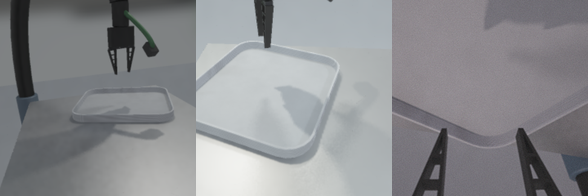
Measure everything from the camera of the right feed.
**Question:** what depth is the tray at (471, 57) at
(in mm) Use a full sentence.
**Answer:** The distance between the lens and the tray at (471, 57) is 226 millimeters.

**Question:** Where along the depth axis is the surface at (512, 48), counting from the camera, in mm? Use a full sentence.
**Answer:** The distance between the camera and the surface at (512, 48) comes out to 224 millimeters.

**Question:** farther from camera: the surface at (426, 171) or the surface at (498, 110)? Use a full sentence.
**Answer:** Looking at the surface at (426, 171) and the surface at (498, 110), the one further back is the surface at (498, 110).

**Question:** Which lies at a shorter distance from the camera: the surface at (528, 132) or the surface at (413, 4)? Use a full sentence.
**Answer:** Comparing how far the surface at (528, 132) and the surface at (413, 4) are from the camera, the nearer is the surface at (413, 4).

